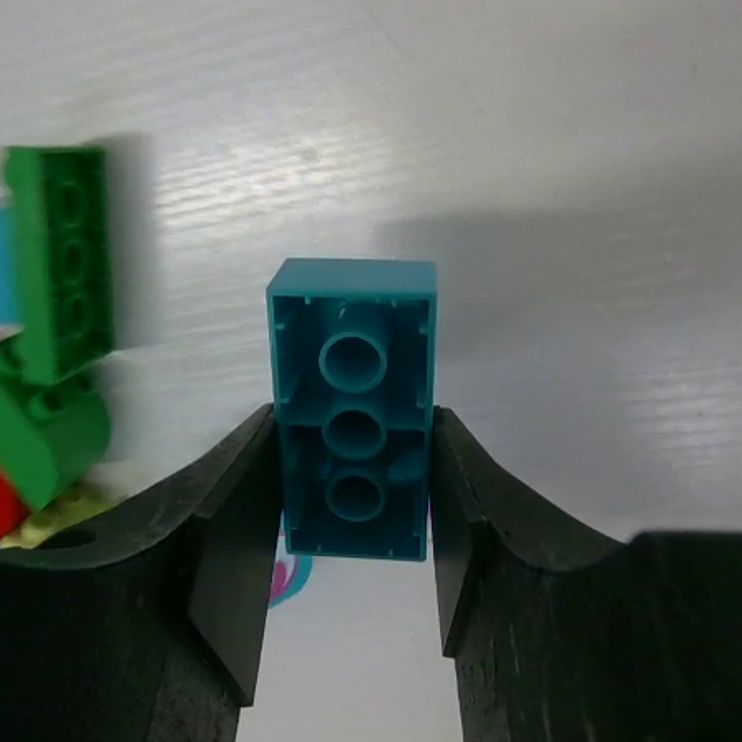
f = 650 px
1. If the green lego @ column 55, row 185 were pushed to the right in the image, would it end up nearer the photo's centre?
yes
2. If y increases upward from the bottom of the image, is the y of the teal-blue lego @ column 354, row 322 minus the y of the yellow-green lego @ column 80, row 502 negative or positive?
positive
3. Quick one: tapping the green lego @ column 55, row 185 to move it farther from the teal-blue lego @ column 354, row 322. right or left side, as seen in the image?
right
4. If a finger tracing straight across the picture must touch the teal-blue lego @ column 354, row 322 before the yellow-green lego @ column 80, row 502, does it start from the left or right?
right
